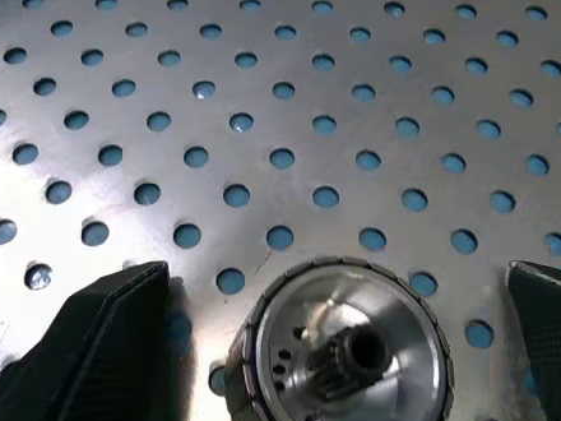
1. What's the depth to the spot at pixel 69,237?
11.2 cm.
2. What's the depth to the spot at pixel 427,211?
11.7 cm.
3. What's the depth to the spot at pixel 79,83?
13.2 cm.
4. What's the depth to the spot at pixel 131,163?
12.1 cm.
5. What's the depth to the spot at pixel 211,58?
13.6 cm.
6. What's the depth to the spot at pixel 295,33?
14.3 cm.
